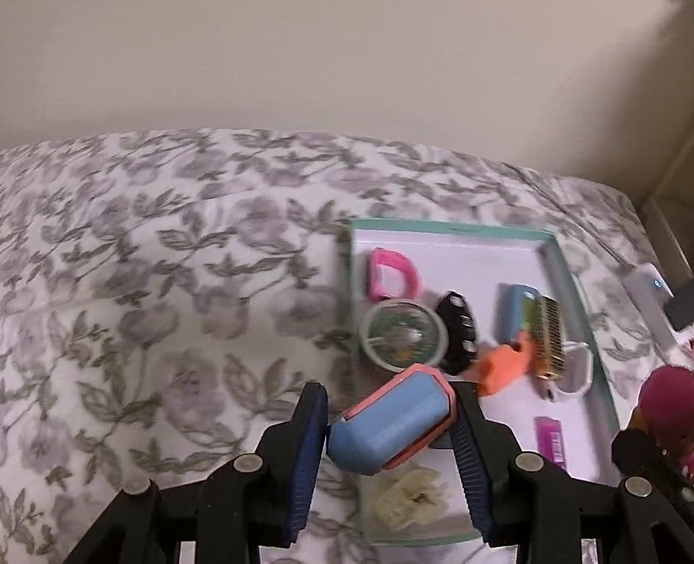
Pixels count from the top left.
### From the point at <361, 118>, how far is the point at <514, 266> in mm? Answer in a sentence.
The direct distance between the point at <361, 118> and the point at <514, 266> works out to 303 mm.

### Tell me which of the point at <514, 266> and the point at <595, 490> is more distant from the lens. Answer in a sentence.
Comparing the point at <514, 266> with the point at <595, 490>, the object at greater depth is the point at <514, 266>.

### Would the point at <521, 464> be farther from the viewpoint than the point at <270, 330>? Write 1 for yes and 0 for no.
0

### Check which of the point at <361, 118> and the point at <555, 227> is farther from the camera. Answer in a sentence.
From the camera's viewpoint, the farther of the point at <361, 118> and the point at <555, 227> is the point at <361, 118>.

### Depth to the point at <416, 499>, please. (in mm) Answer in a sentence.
Relative to the camera, the point at <416, 499> sits at a depth of 212 mm.

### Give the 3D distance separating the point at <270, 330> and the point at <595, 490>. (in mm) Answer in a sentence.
A straight line from the point at <270, 330> to the point at <595, 490> would be 297 mm long.

